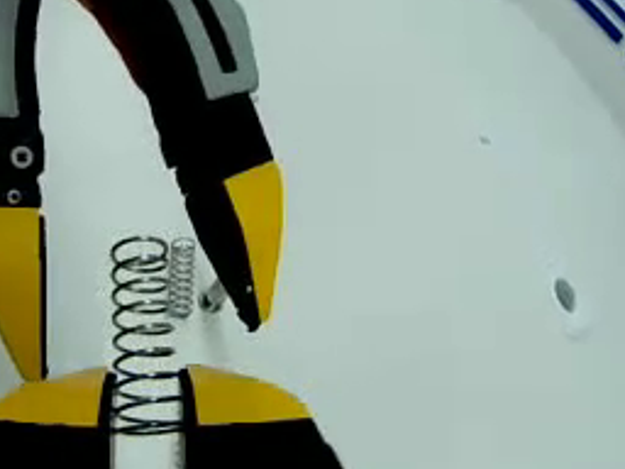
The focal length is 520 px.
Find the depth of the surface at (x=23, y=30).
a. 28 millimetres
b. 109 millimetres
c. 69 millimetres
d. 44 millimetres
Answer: b
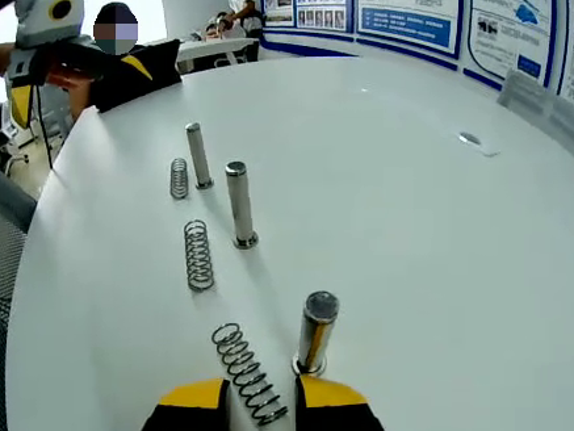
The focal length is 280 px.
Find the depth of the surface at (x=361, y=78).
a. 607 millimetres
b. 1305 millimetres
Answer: a
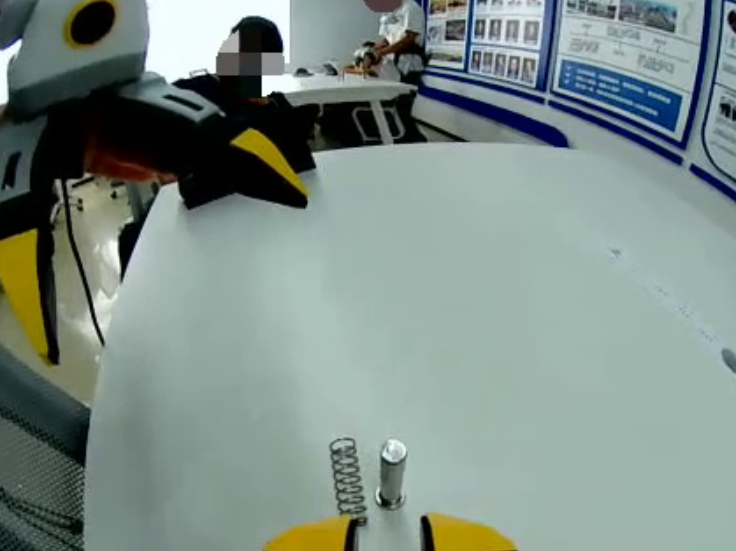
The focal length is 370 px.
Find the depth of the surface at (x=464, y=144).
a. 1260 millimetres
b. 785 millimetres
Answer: b
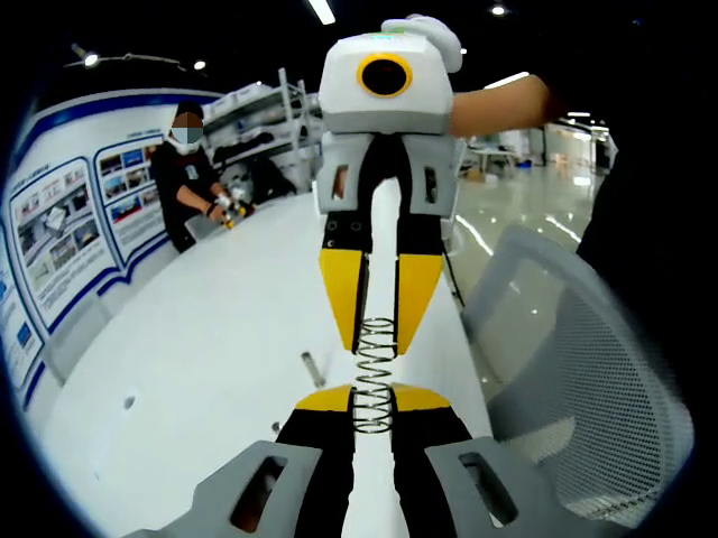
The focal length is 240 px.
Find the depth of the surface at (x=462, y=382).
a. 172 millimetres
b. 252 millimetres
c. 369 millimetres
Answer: b
